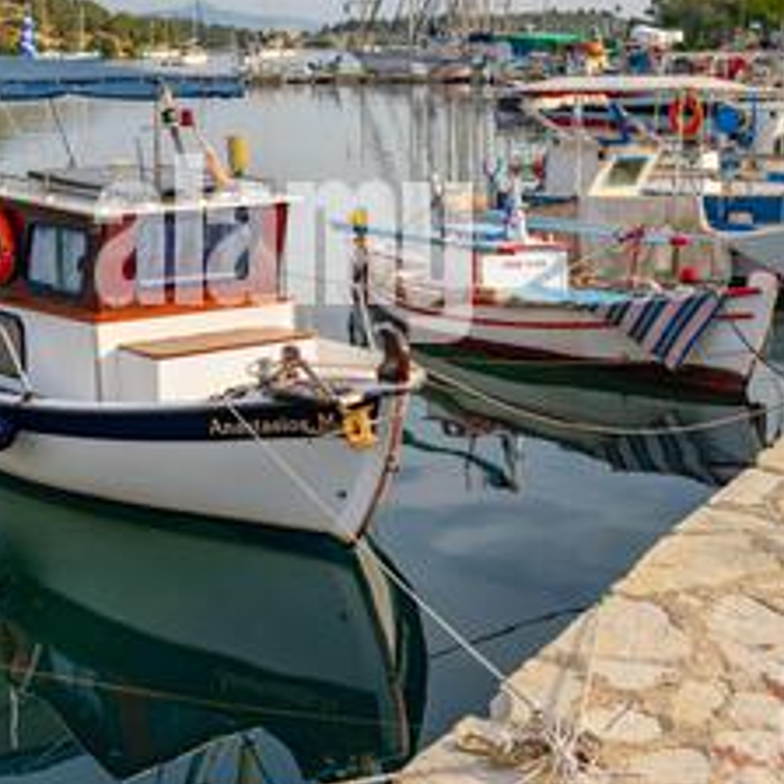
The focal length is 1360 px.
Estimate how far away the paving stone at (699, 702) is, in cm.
669.1
